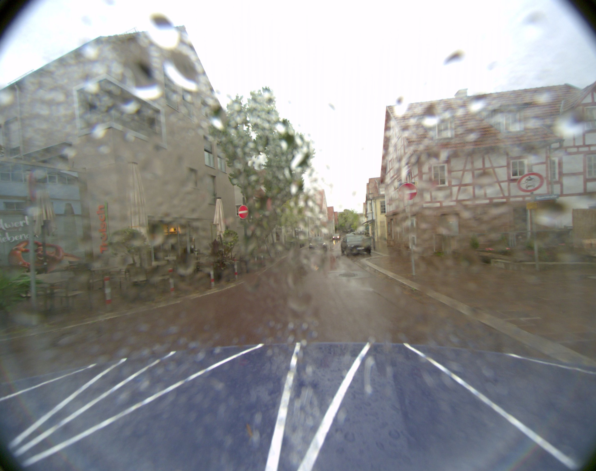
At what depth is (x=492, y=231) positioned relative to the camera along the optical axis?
1128 centimetres

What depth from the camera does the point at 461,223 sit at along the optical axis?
11.5 meters

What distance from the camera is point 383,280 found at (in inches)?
286

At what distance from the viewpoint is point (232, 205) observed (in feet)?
61.9

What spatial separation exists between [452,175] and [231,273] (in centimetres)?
1252

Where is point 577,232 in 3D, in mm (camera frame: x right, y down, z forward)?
(12672, -241, 9547)

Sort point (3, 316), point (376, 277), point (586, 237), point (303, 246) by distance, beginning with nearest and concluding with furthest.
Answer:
point (3, 316), point (376, 277), point (586, 237), point (303, 246)

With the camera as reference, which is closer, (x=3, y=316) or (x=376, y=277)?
(x=3, y=316)

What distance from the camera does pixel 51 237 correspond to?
834cm

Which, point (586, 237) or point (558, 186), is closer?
point (586, 237)

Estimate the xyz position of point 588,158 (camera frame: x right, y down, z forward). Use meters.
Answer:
(16.32, -4.47, 11.79)

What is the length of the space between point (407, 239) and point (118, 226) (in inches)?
657

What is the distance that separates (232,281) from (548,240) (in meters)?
15.9

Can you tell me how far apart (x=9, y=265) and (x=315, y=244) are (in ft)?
58.6

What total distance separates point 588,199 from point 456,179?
7.92 metres

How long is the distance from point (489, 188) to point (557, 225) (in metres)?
5.27

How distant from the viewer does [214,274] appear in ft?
23.9

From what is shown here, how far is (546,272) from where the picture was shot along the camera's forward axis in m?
6.26

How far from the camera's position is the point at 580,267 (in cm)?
614

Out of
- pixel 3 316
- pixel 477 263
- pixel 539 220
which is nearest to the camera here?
pixel 3 316

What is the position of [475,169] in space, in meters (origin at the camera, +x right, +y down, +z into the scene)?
(9.50, -3.69, 11.30)

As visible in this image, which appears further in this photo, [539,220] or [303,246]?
[303,246]

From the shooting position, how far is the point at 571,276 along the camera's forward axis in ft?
20.0
